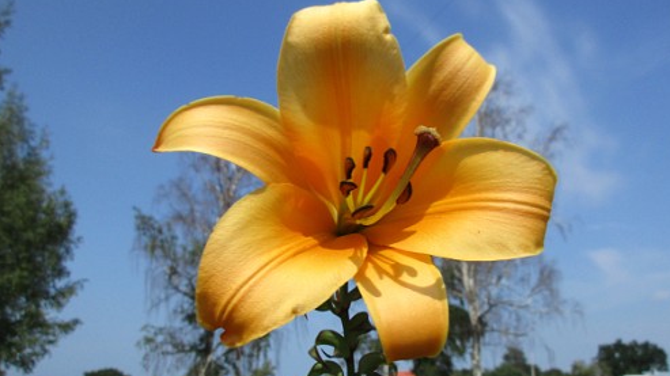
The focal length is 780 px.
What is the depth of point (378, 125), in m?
0.387
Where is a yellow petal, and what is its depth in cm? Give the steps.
Position in the image: (340, 88)
Opposite edges: (326, 200), (348, 4)
Apparent size = sqrt((348 - 326)^2 + (200 - 4)^2) = 197 px
Physical size: about 9.4 cm
Depth = focal length * physical size / apparent size = 780 * 9.4 / 197 = 37.2 cm
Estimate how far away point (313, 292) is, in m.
0.312
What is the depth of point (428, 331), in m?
0.312
